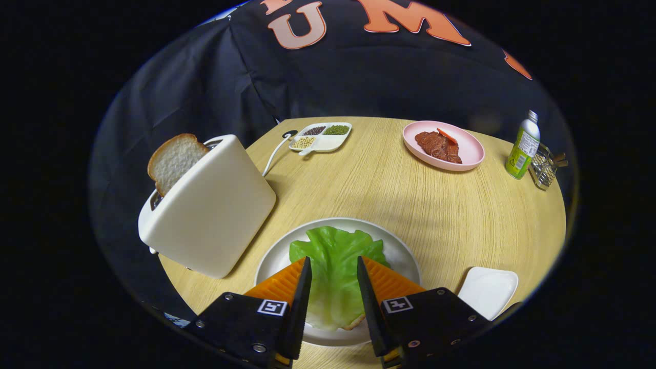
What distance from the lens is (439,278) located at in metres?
0.16

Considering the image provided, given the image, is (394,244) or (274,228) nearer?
(394,244)

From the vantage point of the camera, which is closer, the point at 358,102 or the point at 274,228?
the point at 274,228

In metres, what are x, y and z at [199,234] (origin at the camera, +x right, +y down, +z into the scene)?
(-0.171, 0.064, 0.156)

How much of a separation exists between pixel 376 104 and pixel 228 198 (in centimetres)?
61.8

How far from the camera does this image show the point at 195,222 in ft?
0.50

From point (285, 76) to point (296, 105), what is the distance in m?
0.20

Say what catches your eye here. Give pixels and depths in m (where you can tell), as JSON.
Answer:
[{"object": "green bottle", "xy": [524, 146]}, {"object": "white plate", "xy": [399, 251], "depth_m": 0.180}, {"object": "round wooden table", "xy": [410, 199], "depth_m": 0.261}, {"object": "white toaster", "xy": [210, 210], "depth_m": 0.171}, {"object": "small wire holder", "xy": [545, 169]}, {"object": "bare white tray", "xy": [486, 289]}]

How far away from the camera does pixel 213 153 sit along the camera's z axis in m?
0.17

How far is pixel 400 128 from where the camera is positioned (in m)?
0.43

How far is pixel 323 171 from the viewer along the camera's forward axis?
35.7 centimetres

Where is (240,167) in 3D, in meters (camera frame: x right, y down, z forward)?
(-0.130, -0.038, 0.208)

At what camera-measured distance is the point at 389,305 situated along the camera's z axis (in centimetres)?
6.1

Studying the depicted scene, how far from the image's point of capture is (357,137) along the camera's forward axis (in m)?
0.43

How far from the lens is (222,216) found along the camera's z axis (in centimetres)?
19.1

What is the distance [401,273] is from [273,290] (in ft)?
0.49

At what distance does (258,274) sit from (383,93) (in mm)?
689

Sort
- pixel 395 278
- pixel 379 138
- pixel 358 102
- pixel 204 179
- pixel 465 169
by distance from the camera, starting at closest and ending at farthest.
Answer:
pixel 395 278
pixel 204 179
pixel 465 169
pixel 379 138
pixel 358 102
